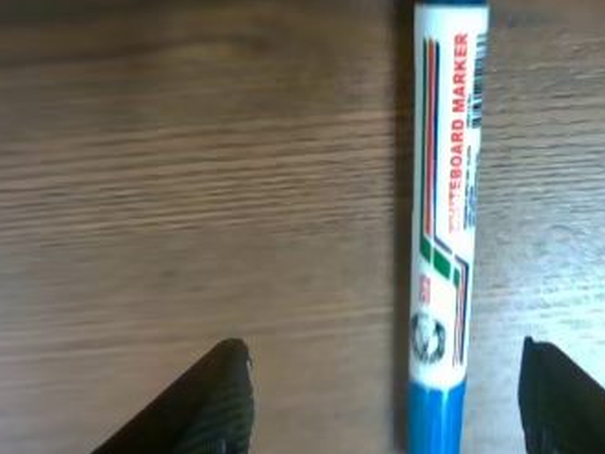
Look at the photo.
horizontal and vertical TCP correction for the blue marker: right 1.3 cm / up 0.7 cm
the blue marker approach depth from fingertips: 4.7 cm
